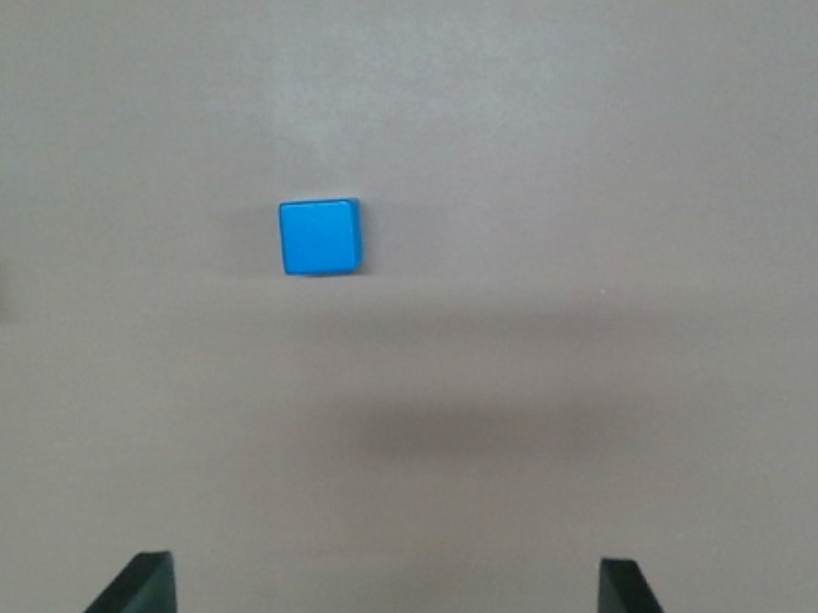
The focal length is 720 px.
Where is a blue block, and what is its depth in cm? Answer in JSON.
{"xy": [321, 231], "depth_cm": 49.3}
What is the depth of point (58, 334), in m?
0.56
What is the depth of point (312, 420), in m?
0.57
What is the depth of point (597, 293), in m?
0.55
